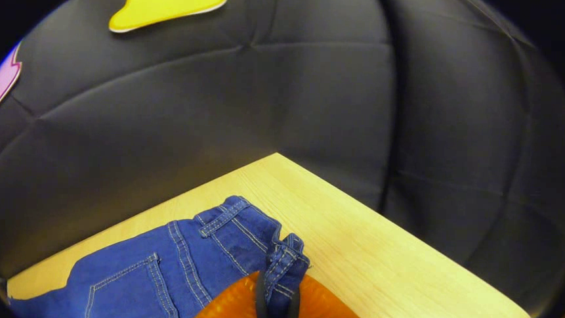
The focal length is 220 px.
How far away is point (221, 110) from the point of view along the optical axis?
0.887ft

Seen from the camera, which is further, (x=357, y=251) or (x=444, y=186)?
(x=444, y=186)

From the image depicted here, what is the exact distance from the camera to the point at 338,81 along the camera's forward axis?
1.081 ft

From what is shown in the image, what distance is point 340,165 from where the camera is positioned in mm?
418

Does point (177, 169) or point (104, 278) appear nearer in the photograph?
point (104, 278)

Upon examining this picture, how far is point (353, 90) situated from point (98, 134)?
15.68 inches

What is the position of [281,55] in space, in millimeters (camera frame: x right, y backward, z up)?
(2, -271, 172)

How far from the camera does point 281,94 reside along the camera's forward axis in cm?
30.4

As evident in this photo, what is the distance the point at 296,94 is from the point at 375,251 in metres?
0.267

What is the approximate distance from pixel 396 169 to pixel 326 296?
1.479 feet

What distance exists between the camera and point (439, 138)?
0.350 meters

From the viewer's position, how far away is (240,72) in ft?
0.842

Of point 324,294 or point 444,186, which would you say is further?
point 444,186

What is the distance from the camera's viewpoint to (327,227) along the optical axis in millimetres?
203

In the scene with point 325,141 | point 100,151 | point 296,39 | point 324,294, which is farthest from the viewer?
point 325,141

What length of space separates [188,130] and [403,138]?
433 mm

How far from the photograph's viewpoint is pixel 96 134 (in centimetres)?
17.8

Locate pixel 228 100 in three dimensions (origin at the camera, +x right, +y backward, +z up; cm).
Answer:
(-7.2, -26.9, 9.1)

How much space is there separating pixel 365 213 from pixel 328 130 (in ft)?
0.667

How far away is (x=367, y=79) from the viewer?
13.58 inches

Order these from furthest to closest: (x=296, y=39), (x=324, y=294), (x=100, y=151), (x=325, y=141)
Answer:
1. (x=325, y=141)
2. (x=296, y=39)
3. (x=100, y=151)
4. (x=324, y=294)

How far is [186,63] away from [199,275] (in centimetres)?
25.8

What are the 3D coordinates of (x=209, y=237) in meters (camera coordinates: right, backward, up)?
(-0.068, -0.173, -0.081)
